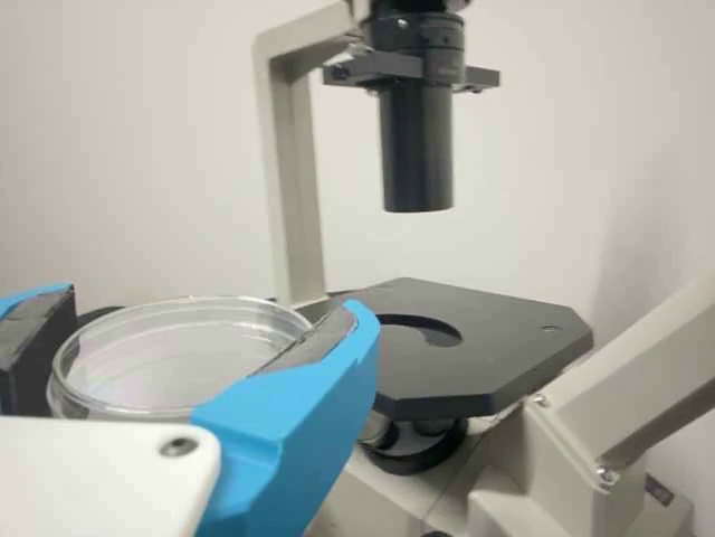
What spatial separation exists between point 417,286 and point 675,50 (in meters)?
0.284

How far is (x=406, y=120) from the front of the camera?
0.288 m

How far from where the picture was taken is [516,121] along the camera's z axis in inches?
19.94

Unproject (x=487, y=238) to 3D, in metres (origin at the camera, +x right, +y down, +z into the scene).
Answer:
(0.148, -0.033, 0.556)

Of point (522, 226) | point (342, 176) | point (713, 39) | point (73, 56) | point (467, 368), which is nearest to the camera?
point (467, 368)

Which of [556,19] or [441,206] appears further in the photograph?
[556,19]

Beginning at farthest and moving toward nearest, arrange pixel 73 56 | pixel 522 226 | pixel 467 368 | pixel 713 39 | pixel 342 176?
pixel 73 56, pixel 342 176, pixel 522 226, pixel 713 39, pixel 467 368

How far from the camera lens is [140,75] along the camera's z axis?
1006 mm

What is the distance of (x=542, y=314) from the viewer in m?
0.335

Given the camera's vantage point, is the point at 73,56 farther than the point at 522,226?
Yes

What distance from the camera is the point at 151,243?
3.610ft

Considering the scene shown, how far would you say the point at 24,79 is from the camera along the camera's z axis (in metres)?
1.032

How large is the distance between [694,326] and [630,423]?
0.053 m

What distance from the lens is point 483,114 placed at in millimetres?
529

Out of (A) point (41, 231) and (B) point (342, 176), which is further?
(A) point (41, 231)

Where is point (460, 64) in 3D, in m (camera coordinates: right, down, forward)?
(0.059, -0.118, 0.285)

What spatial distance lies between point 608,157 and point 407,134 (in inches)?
10.33

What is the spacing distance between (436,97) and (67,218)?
105.6 cm

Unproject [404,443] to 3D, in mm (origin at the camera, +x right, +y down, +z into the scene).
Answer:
(30, 113, 312)

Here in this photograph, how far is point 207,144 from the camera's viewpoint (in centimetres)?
102.7

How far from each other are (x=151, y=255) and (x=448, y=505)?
0.987m

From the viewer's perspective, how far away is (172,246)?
1101 millimetres

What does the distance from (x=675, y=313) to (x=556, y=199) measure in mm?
313
